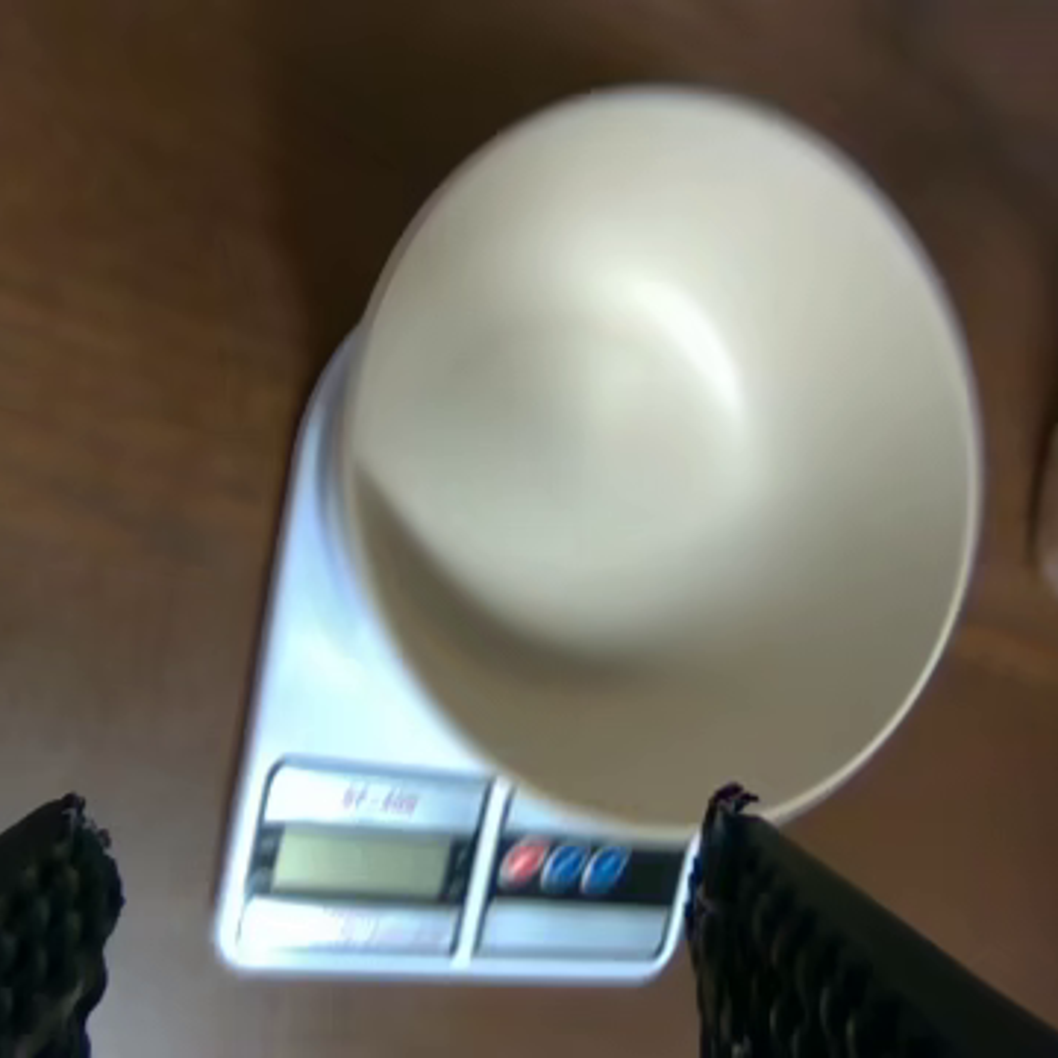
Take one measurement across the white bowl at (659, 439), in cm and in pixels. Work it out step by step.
Physical size ~ 16.6 cm
Opposite edges: (570, 802), (759, 107)
Apparent size = sqrt((759 - 570)**2 + (802 - 107)**2) = 720 px
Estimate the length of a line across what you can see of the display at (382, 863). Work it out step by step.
Physical size ~ 5.0 cm
Opposite edges: (278, 859), (445, 867)
Apparent size = sqrt((445 - 278)**2 + (867 - 859)**2) = 167 px
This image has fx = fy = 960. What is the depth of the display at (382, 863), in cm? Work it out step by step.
Depth = focal length * physical size / apparent size = 960 * 5.0 / 167 = 28.7 cm
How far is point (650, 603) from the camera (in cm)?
27.9
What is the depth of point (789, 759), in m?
0.23
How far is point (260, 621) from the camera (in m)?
0.28
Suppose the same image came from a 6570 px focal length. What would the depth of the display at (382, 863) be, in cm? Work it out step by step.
Depth = focal length * physical size / apparent size = 6570 * 5.0 / 167 = 196.7 cm
